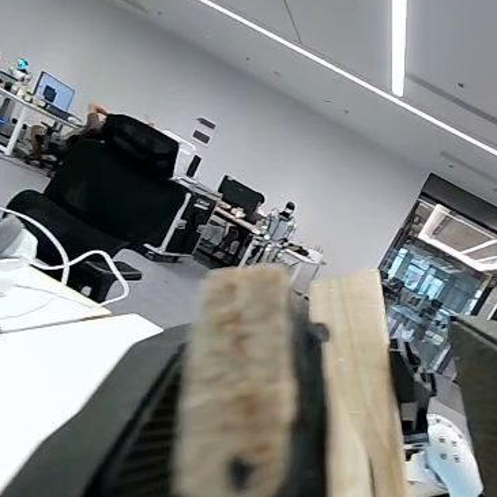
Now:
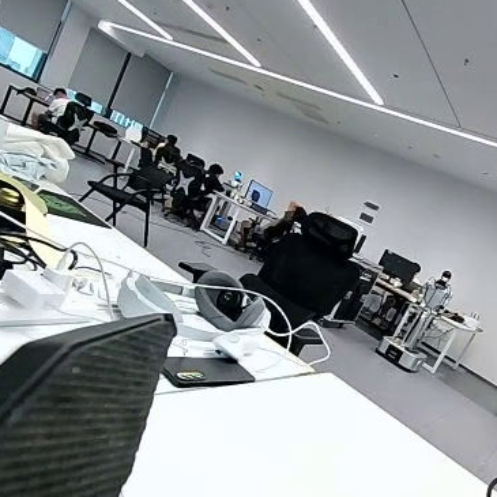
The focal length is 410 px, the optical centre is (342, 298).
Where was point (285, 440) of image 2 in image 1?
[39, 408]
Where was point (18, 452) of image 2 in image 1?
on the gripper
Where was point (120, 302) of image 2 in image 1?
out of view
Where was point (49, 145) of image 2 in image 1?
out of view
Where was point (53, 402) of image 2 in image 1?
on the gripper
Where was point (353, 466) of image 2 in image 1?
hidden
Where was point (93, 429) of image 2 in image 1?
on the gripper
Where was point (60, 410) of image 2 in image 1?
on the gripper
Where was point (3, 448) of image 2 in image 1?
on the gripper
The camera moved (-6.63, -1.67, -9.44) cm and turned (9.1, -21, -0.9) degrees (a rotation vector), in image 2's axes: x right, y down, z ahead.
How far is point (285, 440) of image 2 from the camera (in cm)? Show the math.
In image 1: (39, 408)
Lens distortion: small
Without the rotation = (39, 408) rotated by (-9.1, 21, 0.9) degrees = (218, 453)
Parallax in x = 218 - 285 = -67 px
Pixels from centre = 218 - 342 = -124 px
Depth = (focal length * move right - pixels from centre * move ahead) / parallax = (410 * (-6.63) - (-124) * (-9.44)) / (-67) = (-2718.3 - 1170.56) / (-67) = -3888.86 / (-67) = 58.0 cm
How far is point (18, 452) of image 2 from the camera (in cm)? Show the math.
In image 1: it moves with the camera, so can't triangulate
Depth by eye: about 5.1 cm
